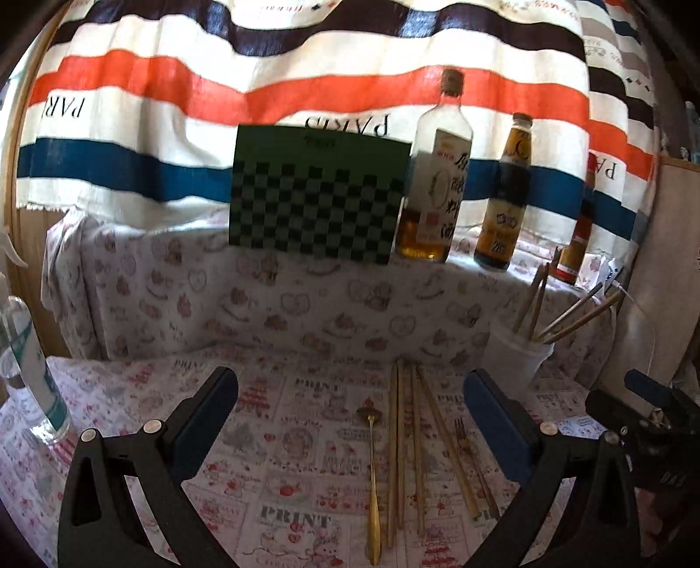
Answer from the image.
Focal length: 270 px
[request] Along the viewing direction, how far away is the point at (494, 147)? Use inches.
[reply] 12.0 inches.
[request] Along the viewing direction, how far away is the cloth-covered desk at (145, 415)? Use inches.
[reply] 7.9 inches.
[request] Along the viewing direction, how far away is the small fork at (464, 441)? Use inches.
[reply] 9.5 inches.
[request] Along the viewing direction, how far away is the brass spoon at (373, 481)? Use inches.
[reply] 7.3 inches.
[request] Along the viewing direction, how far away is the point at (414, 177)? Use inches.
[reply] 11.4 inches.
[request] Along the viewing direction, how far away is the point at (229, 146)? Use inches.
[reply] 11.4 inches.
